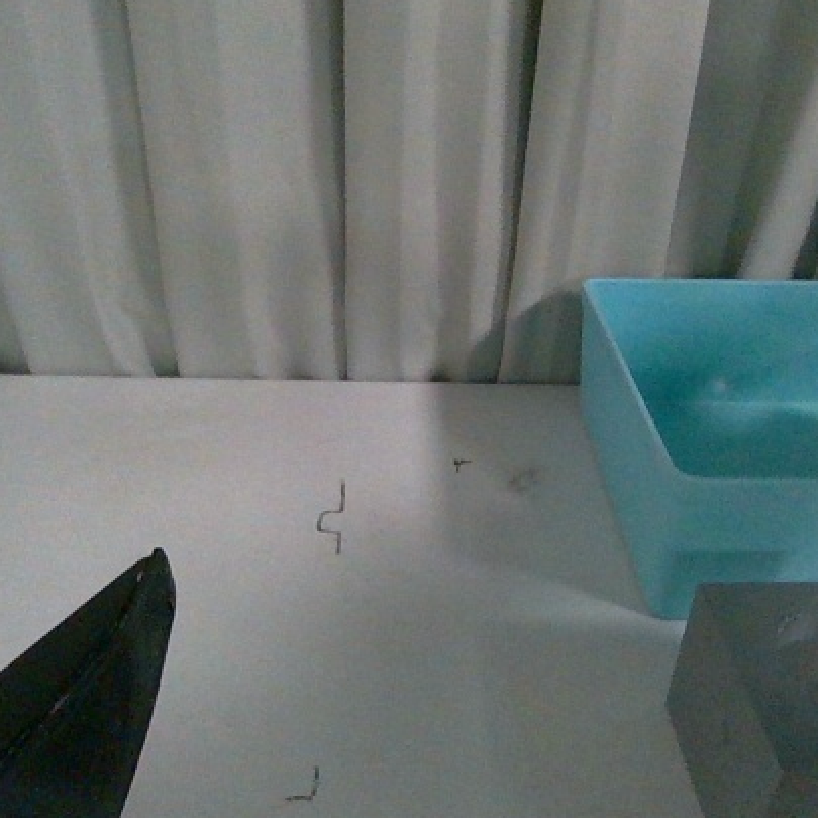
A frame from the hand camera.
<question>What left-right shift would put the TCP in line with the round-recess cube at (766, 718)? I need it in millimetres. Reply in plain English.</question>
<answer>To line the gripper up with the round-recess cube at (766, 718), it needs to move 117 millimetres right.</answer>
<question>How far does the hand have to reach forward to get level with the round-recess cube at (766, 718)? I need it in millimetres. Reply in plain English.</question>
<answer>The axial distance from the jaws to the round-recess cube at (766, 718) is 111 millimetres.</answer>
